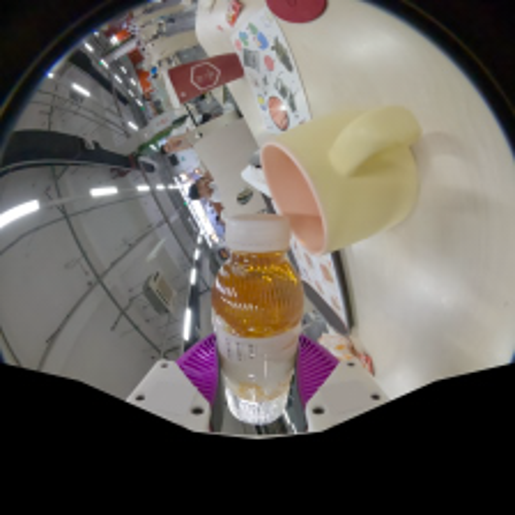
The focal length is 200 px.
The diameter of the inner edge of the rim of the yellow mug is 78mm.
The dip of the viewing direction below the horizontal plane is 3°.
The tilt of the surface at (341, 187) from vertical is 8°.
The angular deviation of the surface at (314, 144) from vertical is 8°.
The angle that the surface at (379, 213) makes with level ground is 86°.
